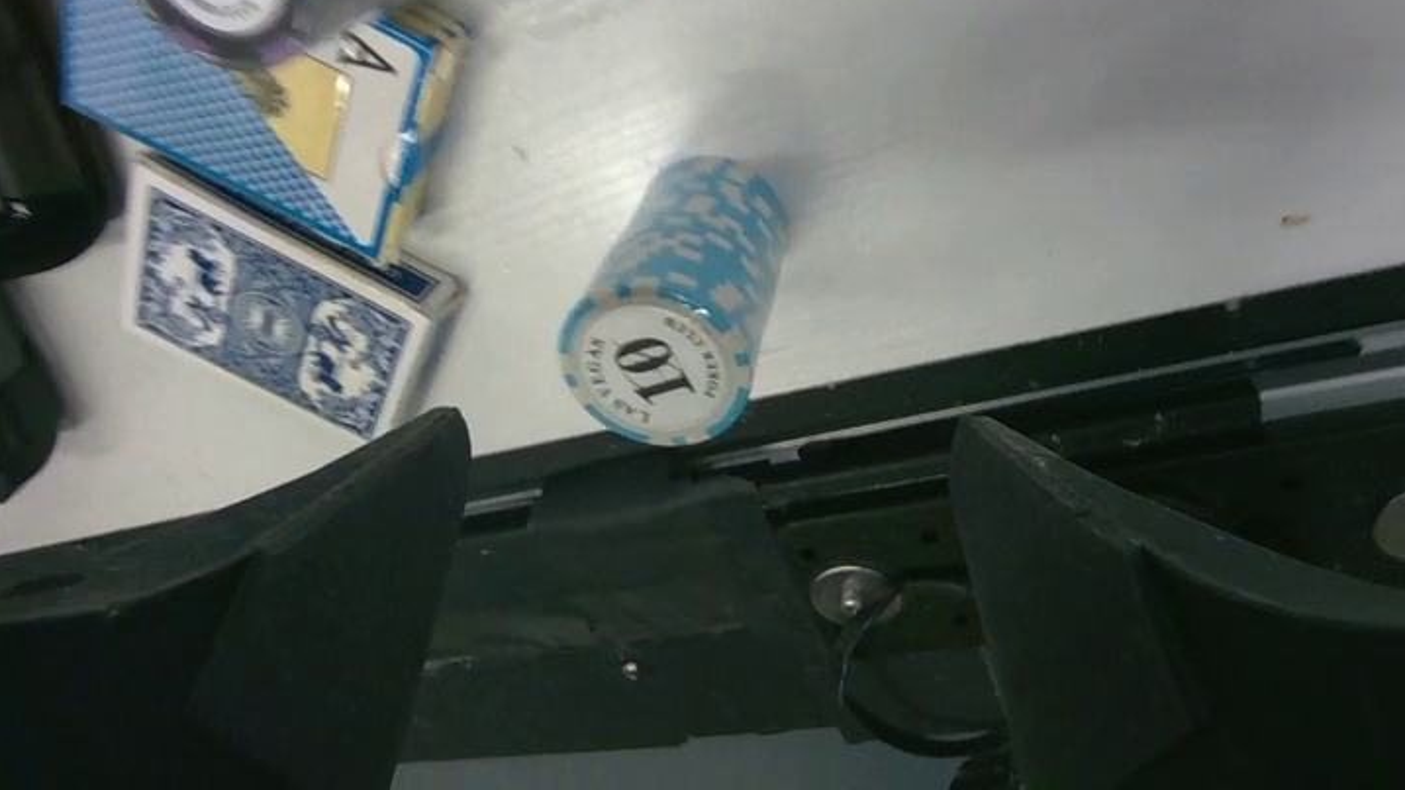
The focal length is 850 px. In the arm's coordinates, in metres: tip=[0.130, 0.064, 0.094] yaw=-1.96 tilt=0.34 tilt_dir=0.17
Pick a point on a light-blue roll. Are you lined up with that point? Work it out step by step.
Light-blue roll: pixel (675, 310)
Spot straight below the gripper: (730, 348)
Offset right in the picture ~ -0.011 m
Offset up in the picture ~ 0.008 m
Picture right, in the arm's axes = (cos(yaw), sin(yaw)) = (cos(-1.96), sin(-1.96)) = (-0.379, -0.925)
Picture up, in the arm's axes = (-sin(yaw), cos(yaw)) = (0.925, -0.379)
Move = offset right * picture right + offset up * picture up = -0.011 * (-0.379, -0.925) + 0.008 * (0.925, -0.379) = (0.012, 0.007) m
Target = tip + move = (0.130, 0.064) + (0.012, 0.007) = (0.142, 0.071) m
Length of the move = sqrt(0.012**2 + 0.007**2) = 0.014 m
Lined up (within 0.02 m)? 0.014 < 0.02, so yes
